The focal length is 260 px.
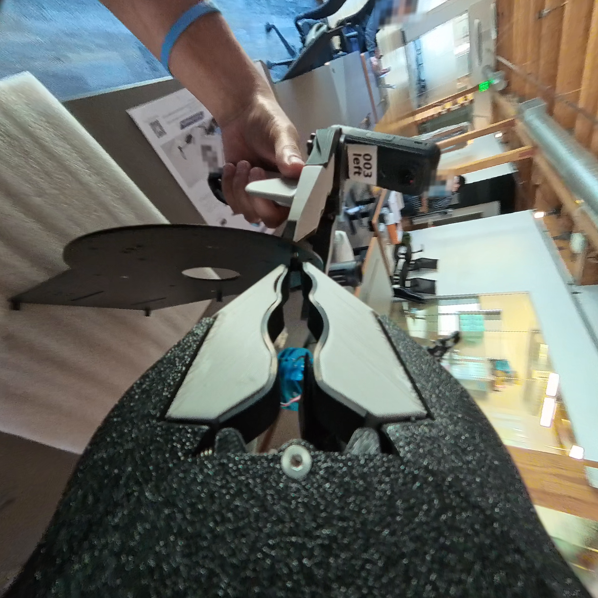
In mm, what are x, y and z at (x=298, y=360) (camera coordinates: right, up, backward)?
(-1, -121, -528)

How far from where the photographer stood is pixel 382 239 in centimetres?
294.9

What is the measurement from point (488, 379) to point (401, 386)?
16.502ft

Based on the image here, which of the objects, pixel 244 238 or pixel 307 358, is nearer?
pixel 244 238

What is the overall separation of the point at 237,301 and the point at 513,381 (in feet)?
16.611

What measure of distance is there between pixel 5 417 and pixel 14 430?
16 millimetres

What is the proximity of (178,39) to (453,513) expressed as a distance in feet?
1.109

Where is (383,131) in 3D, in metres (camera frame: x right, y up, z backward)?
(1.595, 3.159, -4.888)

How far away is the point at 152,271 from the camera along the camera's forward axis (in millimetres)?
172

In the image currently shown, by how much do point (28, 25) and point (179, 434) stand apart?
1.872 meters

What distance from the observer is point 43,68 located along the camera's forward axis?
1.092 m

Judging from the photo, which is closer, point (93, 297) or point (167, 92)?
point (93, 297)

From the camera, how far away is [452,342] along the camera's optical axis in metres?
0.473

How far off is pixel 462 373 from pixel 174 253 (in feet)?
16.496

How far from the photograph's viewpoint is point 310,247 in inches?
9.51

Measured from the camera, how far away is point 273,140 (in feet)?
0.725

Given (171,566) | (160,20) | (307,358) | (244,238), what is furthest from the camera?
(307,358)

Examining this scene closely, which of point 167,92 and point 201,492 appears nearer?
point 201,492

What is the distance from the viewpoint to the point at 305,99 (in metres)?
1.487

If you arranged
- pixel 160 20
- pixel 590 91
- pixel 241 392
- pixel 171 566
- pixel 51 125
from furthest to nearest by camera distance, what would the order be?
pixel 590 91 → pixel 51 125 → pixel 160 20 → pixel 241 392 → pixel 171 566

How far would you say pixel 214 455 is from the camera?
53 mm

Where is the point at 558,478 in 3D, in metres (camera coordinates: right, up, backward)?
(1.768, -1.218, -1.835)

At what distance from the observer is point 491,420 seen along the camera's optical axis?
370.8 cm
